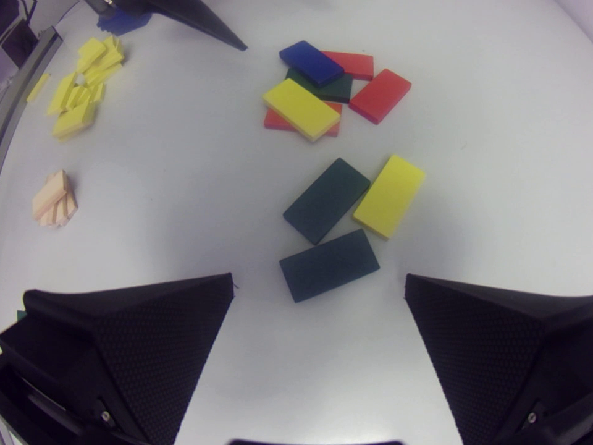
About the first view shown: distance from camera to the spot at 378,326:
12.2 cm
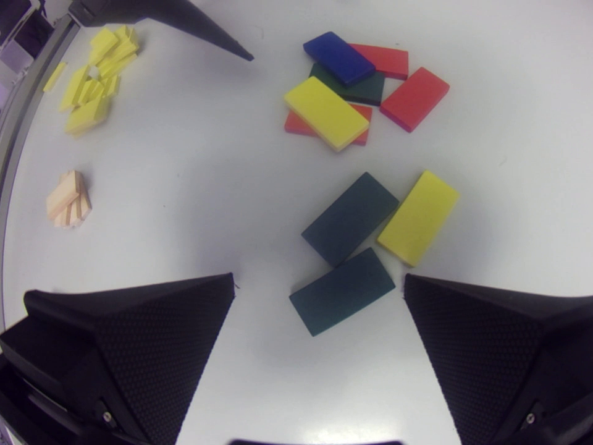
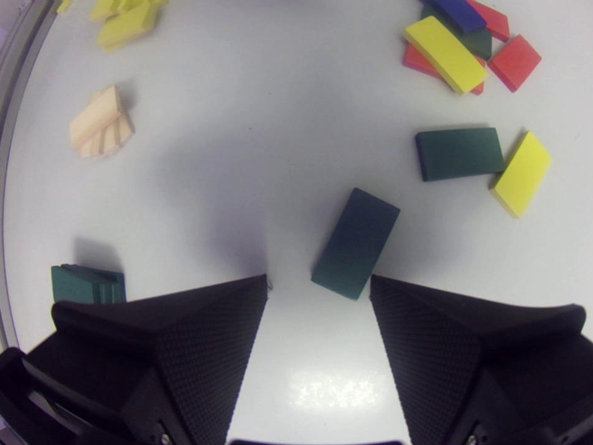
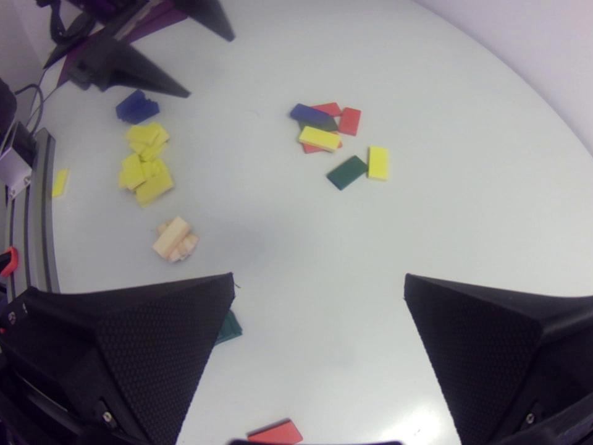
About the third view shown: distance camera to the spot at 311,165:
11.9 cm
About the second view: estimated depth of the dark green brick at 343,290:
11.7 cm
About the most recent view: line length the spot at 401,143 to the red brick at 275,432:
32.7 cm
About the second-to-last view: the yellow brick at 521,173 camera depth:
10.1 cm
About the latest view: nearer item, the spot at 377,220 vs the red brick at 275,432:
The red brick at 275,432
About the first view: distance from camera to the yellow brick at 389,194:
13.3 cm
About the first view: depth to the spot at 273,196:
14.4 cm
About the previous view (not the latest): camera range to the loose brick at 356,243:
11.1 cm
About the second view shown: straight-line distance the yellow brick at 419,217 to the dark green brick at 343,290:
4.7 cm
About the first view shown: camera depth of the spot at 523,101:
15.2 cm
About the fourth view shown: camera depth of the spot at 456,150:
30.7 cm
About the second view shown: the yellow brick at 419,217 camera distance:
11.7 cm
